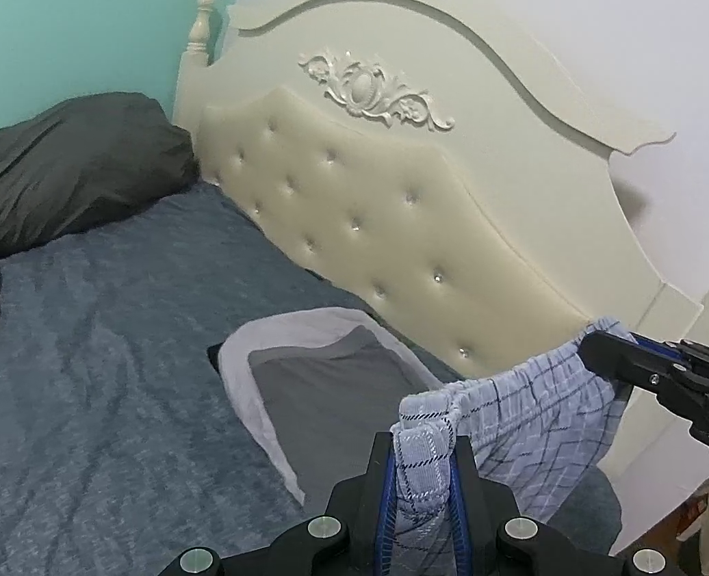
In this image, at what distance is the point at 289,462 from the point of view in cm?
41.0

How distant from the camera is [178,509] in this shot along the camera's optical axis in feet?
1.431

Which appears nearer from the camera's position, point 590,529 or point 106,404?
point 590,529

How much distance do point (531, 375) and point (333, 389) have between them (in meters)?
0.372

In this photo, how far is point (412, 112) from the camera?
2.145ft

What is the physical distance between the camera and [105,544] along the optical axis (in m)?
0.368

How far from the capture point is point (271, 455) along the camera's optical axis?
442 millimetres

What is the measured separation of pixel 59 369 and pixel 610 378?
28.45 inches

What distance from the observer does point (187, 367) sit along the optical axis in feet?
2.073

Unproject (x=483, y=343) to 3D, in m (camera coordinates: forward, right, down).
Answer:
(0.669, 0.212, 0.090)

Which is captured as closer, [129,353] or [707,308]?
[707,308]

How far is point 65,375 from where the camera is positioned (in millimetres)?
549

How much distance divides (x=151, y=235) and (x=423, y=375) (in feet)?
2.315

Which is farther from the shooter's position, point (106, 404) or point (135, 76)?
point (135, 76)

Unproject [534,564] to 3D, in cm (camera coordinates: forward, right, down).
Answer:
(5.8, 3.1, 4.9)

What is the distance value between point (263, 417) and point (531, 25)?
0.692m

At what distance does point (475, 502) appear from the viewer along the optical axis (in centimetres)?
8.1

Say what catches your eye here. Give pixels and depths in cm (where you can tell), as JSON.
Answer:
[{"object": "blue-grey cover", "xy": [42, 414]}, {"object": "cream tufted headboard", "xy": [405, 224], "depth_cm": 70.9}]
